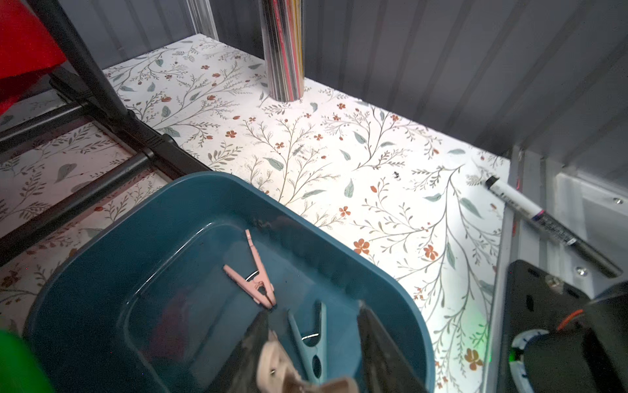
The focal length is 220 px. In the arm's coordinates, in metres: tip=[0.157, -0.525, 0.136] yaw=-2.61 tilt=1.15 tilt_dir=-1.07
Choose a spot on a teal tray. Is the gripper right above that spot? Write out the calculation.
Teal tray: pixel (340, 248)
Spot straight below the gripper: (306, 351)
Offset right in the picture ≈ 0.024 m
Offset up in the picture ≈ 0.059 m
Picture right, in the arm's axes = (cos(yaw), sin(yaw)) = (cos(-2.61), sin(-2.61)) = (-0.862, -0.507)
Picture up, in the arm's axes = (-sin(yaw), cos(yaw)) = (0.507, -0.862)
Move = offset right × picture right + offset up × picture up = 0.024 × (-0.862, -0.507) + 0.059 × (0.507, -0.862) = (0.009, -0.063) m
Target = tip + move = (0.157, -0.525) + (0.009, -0.063) = (0.166, -0.588) m
Length of the move = √(0.009² + (-0.063)²) = 0.064 m
Lined up (within 0.02 m)? 0.064 ≥ 0.02, so no
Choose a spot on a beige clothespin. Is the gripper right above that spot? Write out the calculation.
Beige clothespin: pixel (271, 360)
Spot straight below the gripper: (306, 351)
Offset right in the picture ≈ -0.016 m
Offset up in the picture ≈ -0.014 m
Picture right, in the arm's axes = (cos(yaw), sin(yaw)) = (cos(-2.61), sin(-2.61)) = (-0.862, -0.507)
Picture up, in the arm's axes = (-sin(yaw), cos(yaw)) = (0.507, -0.862)
Move = offset right × picture right + offset up × picture up = -0.016 × (-0.862, -0.507) + (-0.014) × (0.507, -0.862) = (0.007, 0.020) m
Target = tip + move = (0.157, -0.525) + (0.007, 0.020) = (0.164, -0.505) m
Length of the move = √(0.007² + 0.020²) = 0.021 m
Lined up (within 0.02 m)? 0.021 ≥ 0.02, so no
